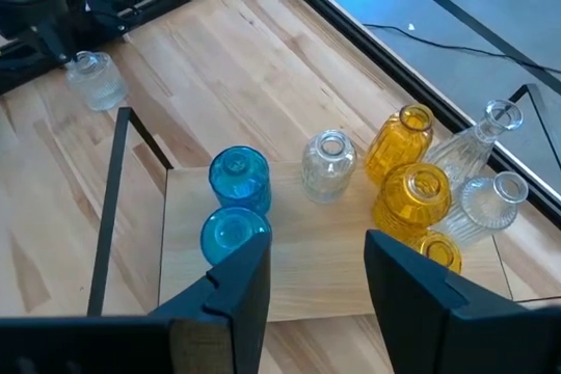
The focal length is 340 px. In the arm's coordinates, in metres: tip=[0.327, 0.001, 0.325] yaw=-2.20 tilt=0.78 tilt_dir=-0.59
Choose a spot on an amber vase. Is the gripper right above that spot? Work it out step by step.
Amber vase: pixel (412, 202)
Spot straight below the gripper: (307, 312)
Offset right in the image ≈ 0.104 m
Offset up in the image ≈ 0.094 m
Image right, in the arm's axes = (cos(yaw), sin(yaw)) = (cos(-2.20), sin(-2.20)) = (-0.589, -0.808)
Image up, in the arm's axes = (-sin(yaw), cos(yaw)) = (0.808, -0.589)
Move = offset right × image right + offset up × image up = 0.104 × (-0.589, -0.808) + 0.094 × (0.808, -0.589) = (0.015, -0.139) m
Goal = tip + move = (0.327, 0.001) + (0.015, -0.139) = (0.342, -0.138) m
Length of the move = √(0.015² + (-0.139)²) = 0.140 m
Lined up (within 0.02 m)? 0.140 ≥ 0.02, so no
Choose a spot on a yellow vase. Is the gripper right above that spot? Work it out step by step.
Yellow vase: pixel (401, 141)
Spot straight below the gripper: (307, 312)
Offset right in the image ≈ 0.104 m
Offset up in the image ≈ 0.167 m
Image right, in the arm's axes = (cos(yaw), sin(yaw)) = (cos(-2.20), sin(-2.20)) = (-0.589, -0.808)
Image up, in the arm's axes = (-sin(yaw), cos(yaw)) = (0.808, -0.589)
Move = offset right × image right + offset up × image up = 0.104 × (-0.589, -0.808) + 0.167 × (0.808, -0.589) = (0.074, -0.182) m
Goal = tip + move = (0.327, 0.001) + (0.074, -0.182) = (0.401, -0.181) m
Length of the move = √(0.074² + (-0.182)²) = 0.196 m
Lined up (within 0.02 m)? 0.196 ≥ 0.02, so no
